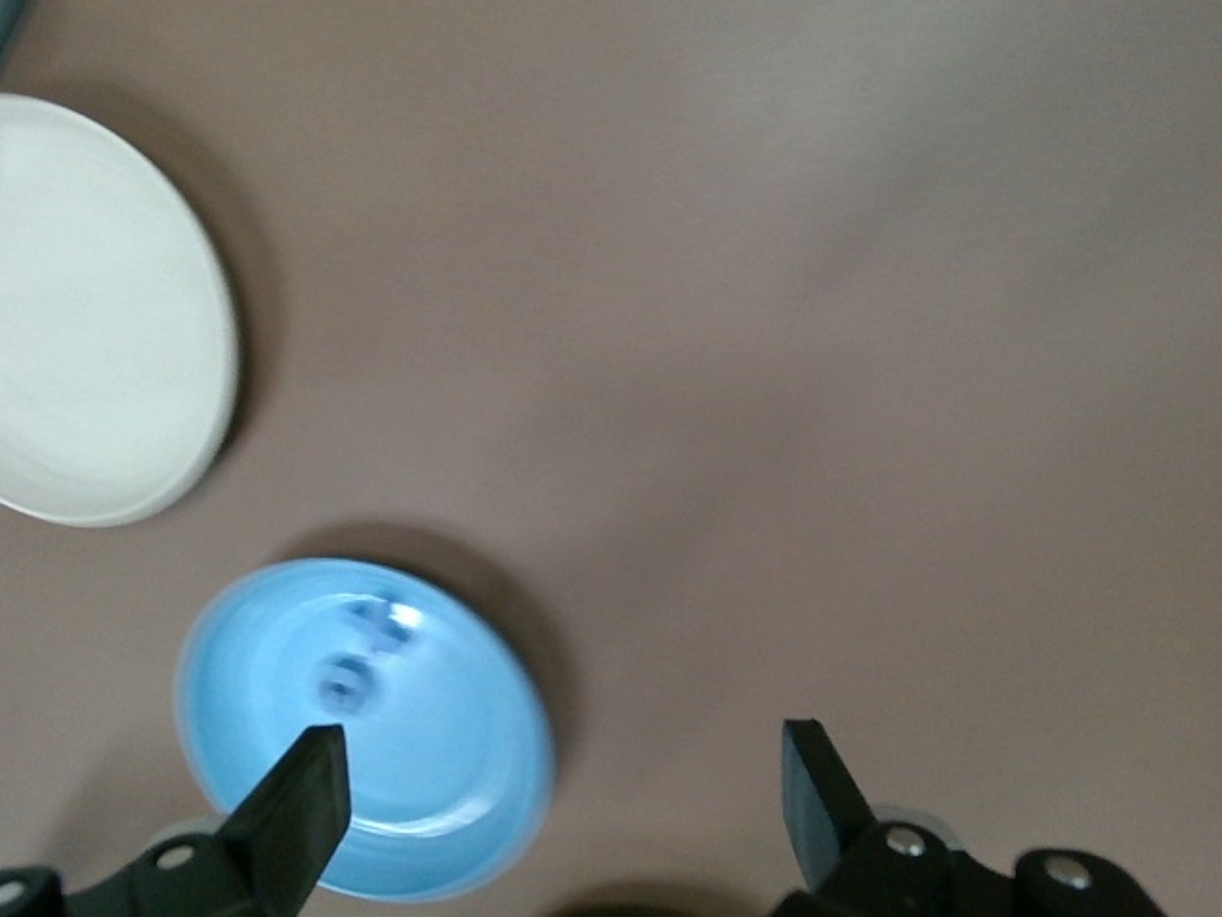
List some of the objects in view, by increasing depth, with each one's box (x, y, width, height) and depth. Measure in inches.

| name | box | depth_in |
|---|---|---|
| white plate | [0, 96, 239, 429] | 14.2 |
| blue plate | [176, 560, 378, 342] | 14.8 |

